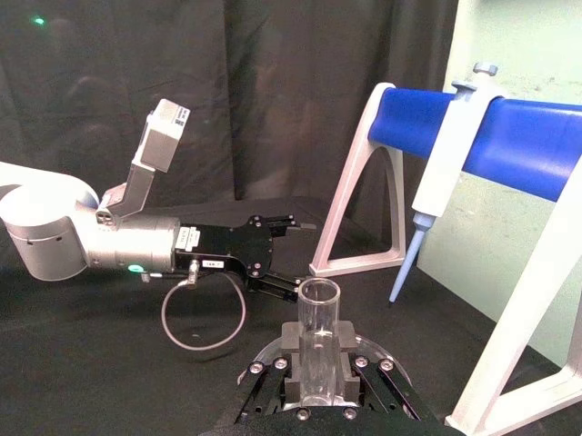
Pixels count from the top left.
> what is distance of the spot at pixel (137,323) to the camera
16.4 in
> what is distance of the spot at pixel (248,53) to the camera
28.2 in
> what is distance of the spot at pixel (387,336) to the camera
16.9 in
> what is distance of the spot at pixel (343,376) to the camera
5.2 in
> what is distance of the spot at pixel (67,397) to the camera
12.8 in
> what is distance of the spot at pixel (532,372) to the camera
15.0 in
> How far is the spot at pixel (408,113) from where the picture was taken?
16.0 in
